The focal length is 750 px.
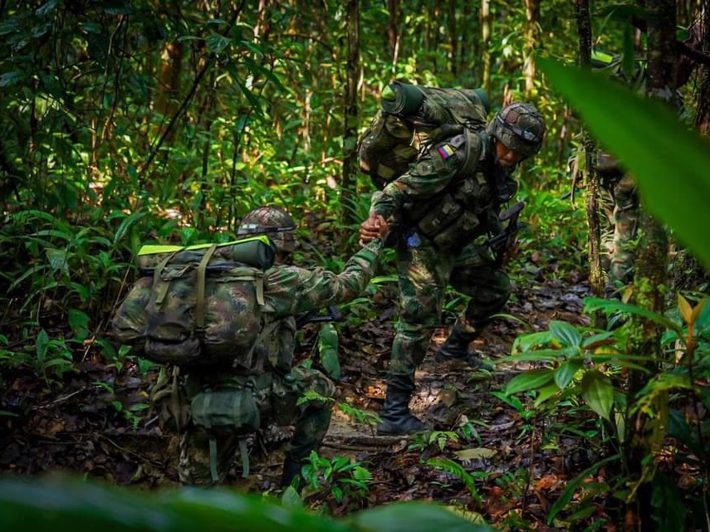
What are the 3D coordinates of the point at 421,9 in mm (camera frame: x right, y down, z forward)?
(1027, -3964, 11513)

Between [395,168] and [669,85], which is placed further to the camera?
[395,168]

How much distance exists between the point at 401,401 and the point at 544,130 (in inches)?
83.6

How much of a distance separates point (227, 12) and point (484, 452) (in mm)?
4900

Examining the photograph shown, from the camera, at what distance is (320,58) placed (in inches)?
380

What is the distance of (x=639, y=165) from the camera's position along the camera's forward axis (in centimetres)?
44

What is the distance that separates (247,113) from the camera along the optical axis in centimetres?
695

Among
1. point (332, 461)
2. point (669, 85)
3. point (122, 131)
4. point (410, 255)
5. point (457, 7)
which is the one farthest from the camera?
point (457, 7)

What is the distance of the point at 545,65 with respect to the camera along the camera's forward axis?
52 centimetres

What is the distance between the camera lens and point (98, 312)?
19.5 feet

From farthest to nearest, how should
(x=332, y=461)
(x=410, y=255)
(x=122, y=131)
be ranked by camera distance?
(x=122, y=131) > (x=410, y=255) > (x=332, y=461)

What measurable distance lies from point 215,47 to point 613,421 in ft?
13.4

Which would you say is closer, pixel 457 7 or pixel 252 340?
pixel 252 340

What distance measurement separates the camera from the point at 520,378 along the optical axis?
1.96 m

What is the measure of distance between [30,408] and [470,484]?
10.3ft

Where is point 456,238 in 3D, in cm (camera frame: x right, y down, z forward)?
(73, -20, 538)

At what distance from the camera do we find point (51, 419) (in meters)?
5.06

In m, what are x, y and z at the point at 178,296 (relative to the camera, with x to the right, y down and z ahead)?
(-0.88, 0.15, 3.75)

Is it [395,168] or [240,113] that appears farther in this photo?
[240,113]

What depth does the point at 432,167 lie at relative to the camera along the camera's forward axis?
197 inches

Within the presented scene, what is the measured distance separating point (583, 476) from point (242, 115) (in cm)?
542

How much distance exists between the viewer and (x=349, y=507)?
4.06m

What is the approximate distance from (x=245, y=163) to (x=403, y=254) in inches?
129
